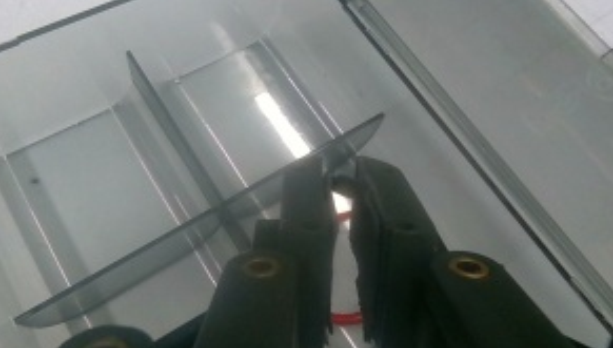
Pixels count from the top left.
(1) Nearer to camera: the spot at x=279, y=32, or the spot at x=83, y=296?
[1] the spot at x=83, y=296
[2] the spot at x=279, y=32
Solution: 1
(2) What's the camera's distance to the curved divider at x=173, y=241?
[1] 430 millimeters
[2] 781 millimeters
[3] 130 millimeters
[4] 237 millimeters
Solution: 3
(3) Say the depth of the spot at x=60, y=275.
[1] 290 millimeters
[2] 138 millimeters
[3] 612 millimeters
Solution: 2
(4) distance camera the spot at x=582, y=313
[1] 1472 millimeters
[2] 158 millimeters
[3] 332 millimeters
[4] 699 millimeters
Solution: 2
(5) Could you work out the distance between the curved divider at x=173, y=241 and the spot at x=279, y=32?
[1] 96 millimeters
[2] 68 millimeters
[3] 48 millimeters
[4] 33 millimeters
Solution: 1
